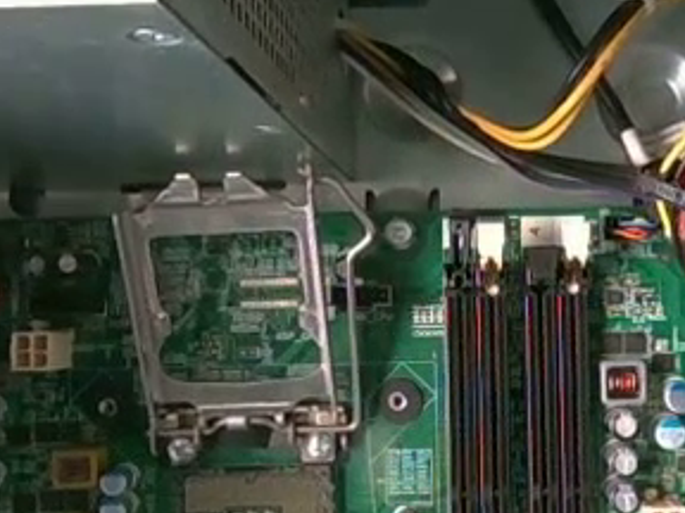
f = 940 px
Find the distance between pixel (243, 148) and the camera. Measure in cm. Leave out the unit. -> 20.6
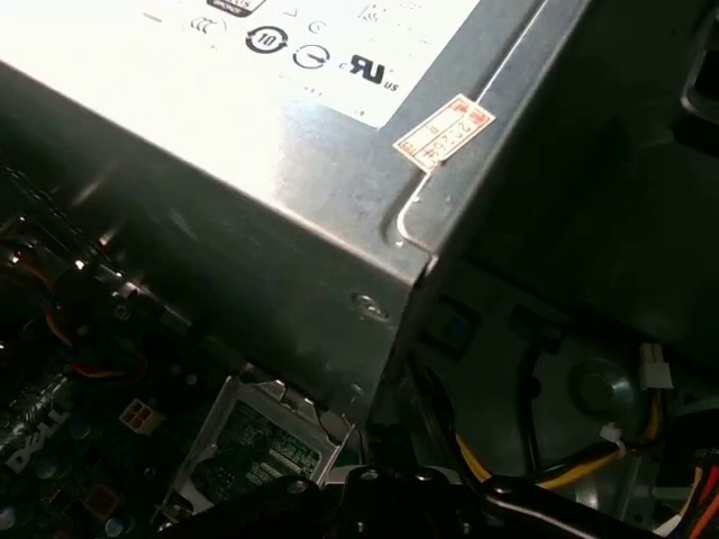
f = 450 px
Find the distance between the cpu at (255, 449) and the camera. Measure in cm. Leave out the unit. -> 17.6
